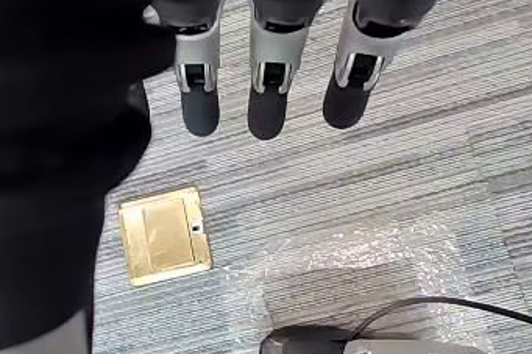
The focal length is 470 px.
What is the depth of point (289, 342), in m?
0.55
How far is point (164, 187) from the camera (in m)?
0.62
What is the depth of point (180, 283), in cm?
60.2
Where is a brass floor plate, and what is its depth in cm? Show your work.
Position in the image: (164, 236)
Edge pixels: (156, 196), (172, 277)
Apparent span = √((172 - 156)² + (277 - 196)²) = 83 px
True span ≈ 10.8 cm
Depth = focal length · true span / apparent span = 470 · 10.8 / 83 = 61.2 cm
